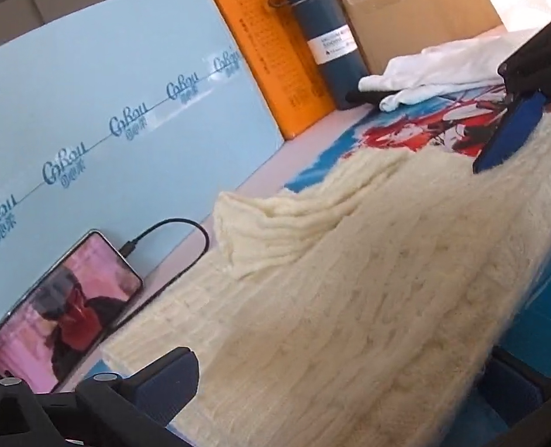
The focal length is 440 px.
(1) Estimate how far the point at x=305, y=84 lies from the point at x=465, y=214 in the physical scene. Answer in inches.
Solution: 18.9 inches
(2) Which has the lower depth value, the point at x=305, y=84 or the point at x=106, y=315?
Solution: The point at x=106, y=315
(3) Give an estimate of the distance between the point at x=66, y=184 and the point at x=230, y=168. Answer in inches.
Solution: 8.3 inches
